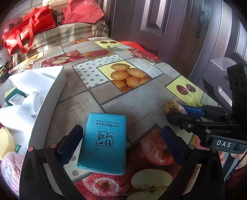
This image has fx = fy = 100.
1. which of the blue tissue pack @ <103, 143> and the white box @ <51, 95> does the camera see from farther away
The farther one is the white box.
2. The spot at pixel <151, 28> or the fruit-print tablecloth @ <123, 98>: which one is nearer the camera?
It looks like the fruit-print tablecloth @ <123, 98> is nearer.
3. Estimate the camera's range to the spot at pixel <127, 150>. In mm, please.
115 mm.
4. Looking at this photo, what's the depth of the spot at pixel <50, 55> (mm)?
The spot at pixel <50, 55> sits about 298 mm away.
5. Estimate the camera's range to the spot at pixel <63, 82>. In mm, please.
Roughly 175 mm.
